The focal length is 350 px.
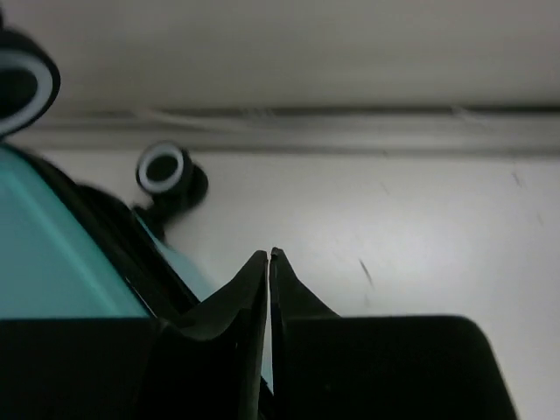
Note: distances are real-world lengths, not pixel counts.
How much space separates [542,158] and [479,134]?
0.07 meters

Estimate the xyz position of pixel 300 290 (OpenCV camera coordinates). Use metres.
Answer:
(0.005, 0.022, 0.098)

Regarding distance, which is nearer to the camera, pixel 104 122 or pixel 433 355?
pixel 433 355

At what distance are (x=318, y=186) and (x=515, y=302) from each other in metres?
0.22

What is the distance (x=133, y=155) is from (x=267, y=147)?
6.09 inches

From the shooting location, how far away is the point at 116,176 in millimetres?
390

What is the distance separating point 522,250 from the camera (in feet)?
1.10

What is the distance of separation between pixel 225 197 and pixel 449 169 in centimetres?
23.8

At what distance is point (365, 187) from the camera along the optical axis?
36.2cm

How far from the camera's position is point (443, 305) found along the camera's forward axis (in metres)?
0.33

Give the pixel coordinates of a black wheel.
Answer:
(164, 169)

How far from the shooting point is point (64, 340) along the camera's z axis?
33mm

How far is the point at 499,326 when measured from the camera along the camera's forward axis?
0.32m

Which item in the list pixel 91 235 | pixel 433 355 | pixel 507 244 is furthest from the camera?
pixel 507 244

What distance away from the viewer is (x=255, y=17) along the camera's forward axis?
268 mm

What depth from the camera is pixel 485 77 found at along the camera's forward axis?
316 millimetres

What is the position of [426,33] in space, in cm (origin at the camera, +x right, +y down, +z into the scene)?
(11.6, -14.3, 27.4)

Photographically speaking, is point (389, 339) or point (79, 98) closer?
point (389, 339)
